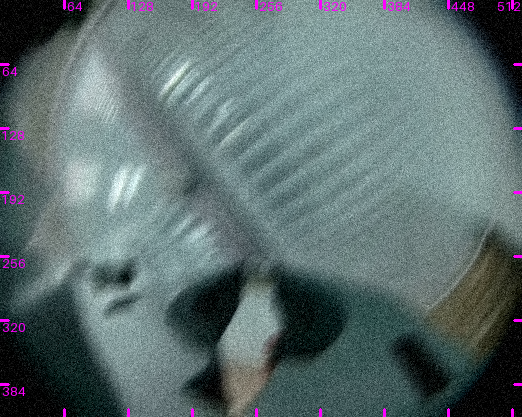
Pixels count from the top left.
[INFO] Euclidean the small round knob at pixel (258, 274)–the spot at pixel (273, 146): 5.0 inches
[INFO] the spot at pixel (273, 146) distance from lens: 4.6 inches
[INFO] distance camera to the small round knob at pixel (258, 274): 4.2 inches
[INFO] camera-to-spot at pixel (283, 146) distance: 4.6 inches
